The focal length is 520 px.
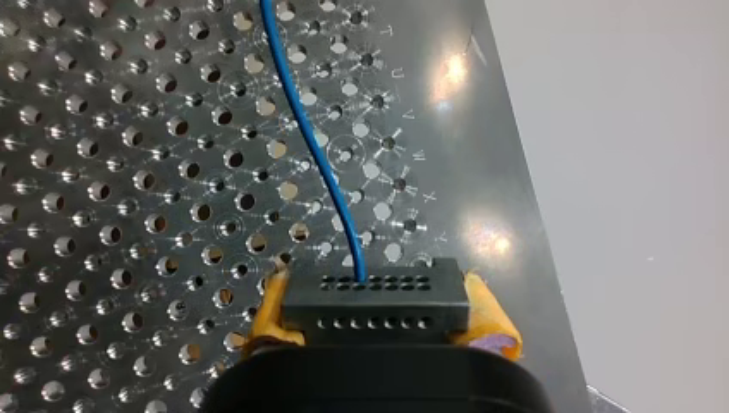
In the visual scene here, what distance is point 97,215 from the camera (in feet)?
0.754

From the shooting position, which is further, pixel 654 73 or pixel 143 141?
pixel 654 73

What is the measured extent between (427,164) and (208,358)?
0.435ft

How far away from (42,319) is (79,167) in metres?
0.068

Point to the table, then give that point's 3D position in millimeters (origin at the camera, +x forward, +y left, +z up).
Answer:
(104, 172), at (231, 116, 21)

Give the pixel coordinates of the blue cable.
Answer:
(313, 147)

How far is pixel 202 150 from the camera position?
0.234 metres

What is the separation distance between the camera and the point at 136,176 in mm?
231

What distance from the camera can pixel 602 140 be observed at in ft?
0.831

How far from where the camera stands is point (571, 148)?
25.2 centimetres

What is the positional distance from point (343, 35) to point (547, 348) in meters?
0.175

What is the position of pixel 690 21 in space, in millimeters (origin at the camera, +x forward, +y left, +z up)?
(257, -161, 99)

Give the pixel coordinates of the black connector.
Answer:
[375, 298]

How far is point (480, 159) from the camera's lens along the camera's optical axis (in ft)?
0.802

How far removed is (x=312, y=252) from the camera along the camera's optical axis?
236 mm

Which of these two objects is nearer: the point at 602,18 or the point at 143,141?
the point at 143,141

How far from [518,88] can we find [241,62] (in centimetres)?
13.1

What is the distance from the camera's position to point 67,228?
229 millimetres

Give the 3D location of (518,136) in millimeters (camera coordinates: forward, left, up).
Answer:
(246, -72, 40)
